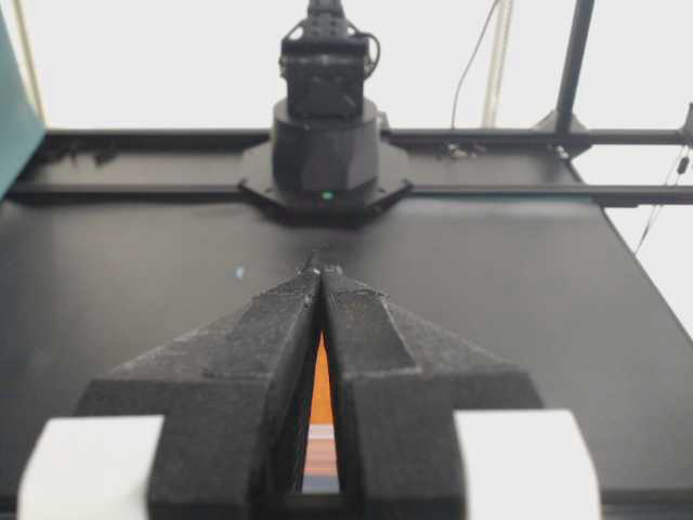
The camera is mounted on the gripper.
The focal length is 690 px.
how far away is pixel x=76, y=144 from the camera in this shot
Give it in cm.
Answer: About 82.7 centimetres
